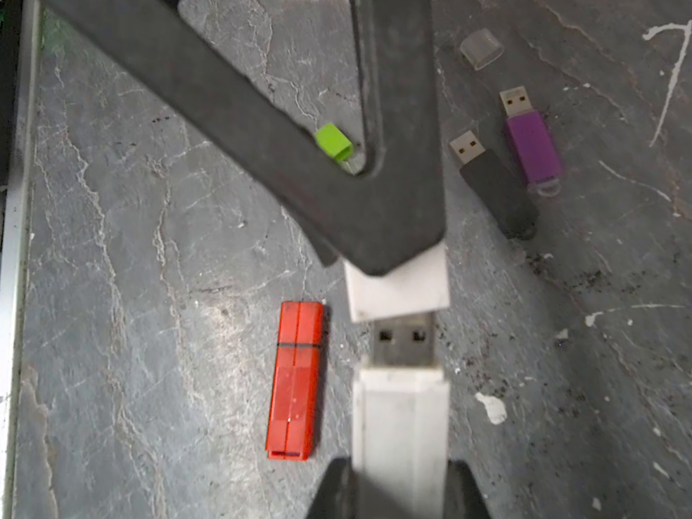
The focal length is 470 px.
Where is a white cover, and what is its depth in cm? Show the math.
Position in the image: (396, 290)
Edges: (346, 292), (448, 275)
Span in pixels = sqrt((448 - 346)**2 + (292 - 275)**2) = 103 px
Real span ~ 1.8 cm
Distance = focal length * real span / span in pixels = 470 * 1.8 / 103 = 8.2 cm
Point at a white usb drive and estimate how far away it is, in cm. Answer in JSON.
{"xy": [398, 426], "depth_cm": 8.7}
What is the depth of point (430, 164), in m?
0.08
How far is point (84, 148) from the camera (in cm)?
23.8
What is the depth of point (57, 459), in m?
0.19
